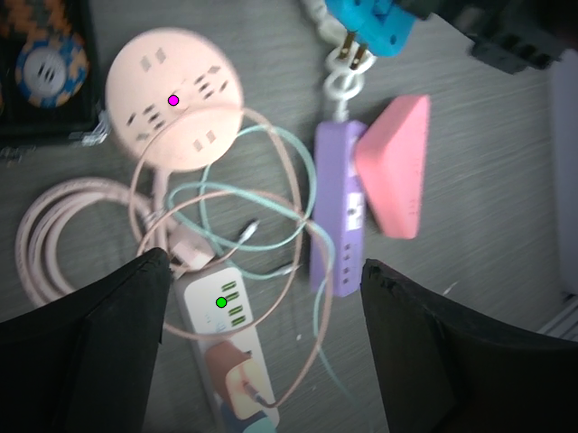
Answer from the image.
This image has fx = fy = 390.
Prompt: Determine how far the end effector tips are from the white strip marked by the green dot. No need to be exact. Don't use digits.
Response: Seventeen centimetres.

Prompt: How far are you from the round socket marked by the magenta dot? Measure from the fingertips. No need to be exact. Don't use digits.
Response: Eighteen centimetres.

